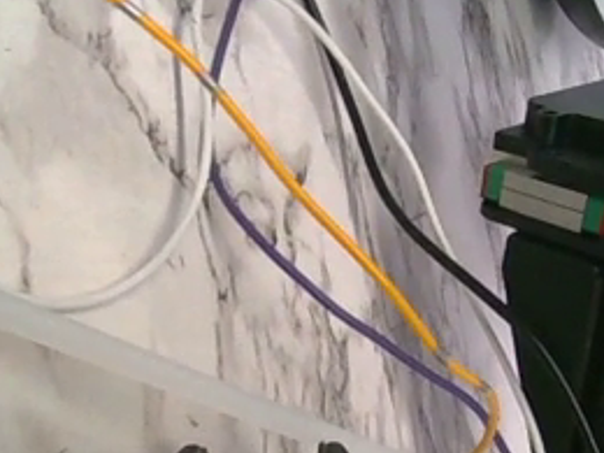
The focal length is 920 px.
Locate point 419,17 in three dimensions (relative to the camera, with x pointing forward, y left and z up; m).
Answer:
(0.297, -0.036, 0.064)

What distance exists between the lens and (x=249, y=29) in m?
0.203

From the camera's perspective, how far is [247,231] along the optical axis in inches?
7.27

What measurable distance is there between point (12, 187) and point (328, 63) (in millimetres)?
115

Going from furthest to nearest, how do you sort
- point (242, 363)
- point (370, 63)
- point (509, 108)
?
point (509, 108), point (370, 63), point (242, 363)

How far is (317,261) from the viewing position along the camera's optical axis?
0.208 m

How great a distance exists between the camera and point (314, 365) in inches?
7.81

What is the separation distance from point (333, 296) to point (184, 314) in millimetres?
57

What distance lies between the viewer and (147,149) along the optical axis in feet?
0.533

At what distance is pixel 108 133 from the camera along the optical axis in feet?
0.505

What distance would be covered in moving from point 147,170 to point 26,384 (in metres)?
0.049

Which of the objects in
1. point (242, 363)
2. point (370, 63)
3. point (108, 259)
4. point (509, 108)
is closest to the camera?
point (108, 259)

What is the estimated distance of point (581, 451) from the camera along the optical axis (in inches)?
7.77

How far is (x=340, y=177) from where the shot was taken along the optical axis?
0.227m

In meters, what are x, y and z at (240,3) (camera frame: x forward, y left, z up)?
(0.200, 0.013, 0.046)

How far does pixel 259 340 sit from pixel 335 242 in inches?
1.75

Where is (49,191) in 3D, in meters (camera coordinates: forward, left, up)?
(0.139, 0.038, 0.005)

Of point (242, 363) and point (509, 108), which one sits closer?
point (242, 363)

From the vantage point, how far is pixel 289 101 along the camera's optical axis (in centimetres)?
21.2

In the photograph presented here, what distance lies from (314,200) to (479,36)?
16.5 cm

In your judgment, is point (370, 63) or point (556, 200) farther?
point (370, 63)

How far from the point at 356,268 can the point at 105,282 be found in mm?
91
